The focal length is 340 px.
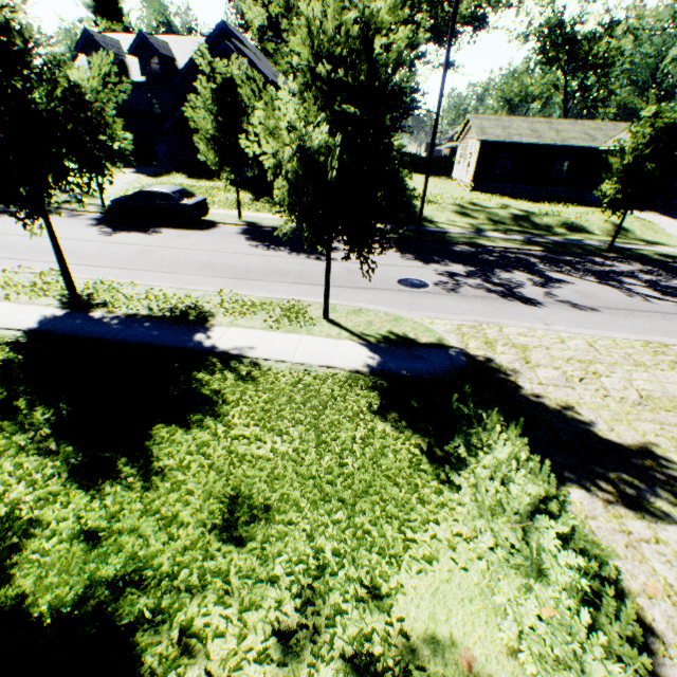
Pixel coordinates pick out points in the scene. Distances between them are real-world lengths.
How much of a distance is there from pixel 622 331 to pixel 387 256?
832 centimetres

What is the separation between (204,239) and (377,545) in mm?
14729

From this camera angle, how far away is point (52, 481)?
157 inches

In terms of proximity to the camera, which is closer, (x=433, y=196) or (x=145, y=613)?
(x=145, y=613)

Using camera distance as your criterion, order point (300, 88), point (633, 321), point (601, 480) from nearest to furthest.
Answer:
point (601, 480) → point (300, 88) → point (633, 321)

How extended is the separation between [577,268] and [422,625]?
15.9 m

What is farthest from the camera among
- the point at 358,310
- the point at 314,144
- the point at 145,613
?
the point at 358,310

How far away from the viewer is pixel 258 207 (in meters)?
22.5

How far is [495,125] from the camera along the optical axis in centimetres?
3162

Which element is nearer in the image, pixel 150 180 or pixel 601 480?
pixel 601 480

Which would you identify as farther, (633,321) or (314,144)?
(633,321)

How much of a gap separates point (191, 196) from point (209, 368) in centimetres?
1411

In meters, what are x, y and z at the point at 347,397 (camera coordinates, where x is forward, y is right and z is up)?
(6.03, 0.16, -1.05)

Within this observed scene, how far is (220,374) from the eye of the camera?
6.38 m

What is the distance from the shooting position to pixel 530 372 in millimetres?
7172

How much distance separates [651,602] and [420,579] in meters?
2.22

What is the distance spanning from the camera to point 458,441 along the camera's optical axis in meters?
4.81

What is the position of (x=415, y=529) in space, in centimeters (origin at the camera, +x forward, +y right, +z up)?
(367, 83, -207)

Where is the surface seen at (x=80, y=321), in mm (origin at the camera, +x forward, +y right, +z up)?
(7906, -6016, 408)

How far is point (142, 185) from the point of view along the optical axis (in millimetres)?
25906

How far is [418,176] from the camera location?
4591 centimetres

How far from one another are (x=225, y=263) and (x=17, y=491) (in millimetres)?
9604

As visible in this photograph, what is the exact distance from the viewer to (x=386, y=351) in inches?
295
